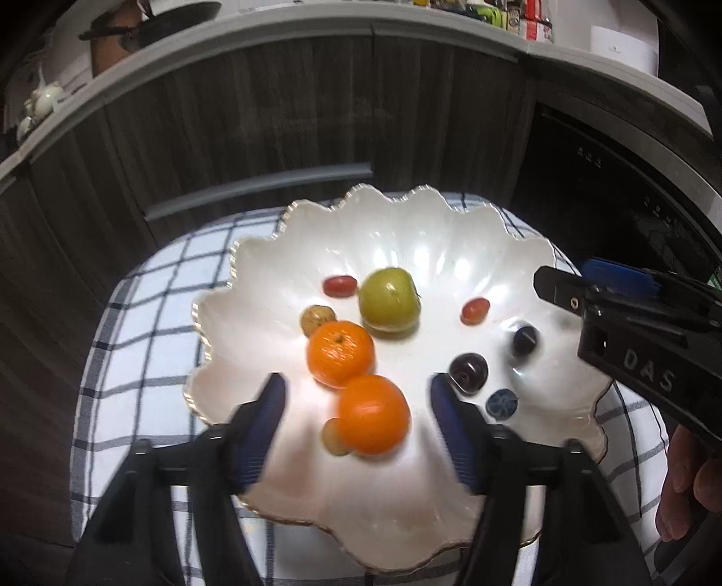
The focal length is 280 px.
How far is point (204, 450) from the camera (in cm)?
6.1
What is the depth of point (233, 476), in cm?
6.0
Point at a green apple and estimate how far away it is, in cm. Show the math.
Pixel: (389, 306)
Edge pixels: (380, 269), (396, 332)
Span in pixels = sqrt((396 - 380)^2 + (332 - 269)^2) = 65 px
True span: about 4.5 cm
Depth = focal length * true span / span in pixels = 280 * 4.5 / 65 = 19.4 cm
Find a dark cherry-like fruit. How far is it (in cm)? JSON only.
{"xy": [467, 369], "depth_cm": 17.0}
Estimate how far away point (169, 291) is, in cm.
25.4
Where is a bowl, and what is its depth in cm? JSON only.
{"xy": [397, 509], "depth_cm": 12.2}
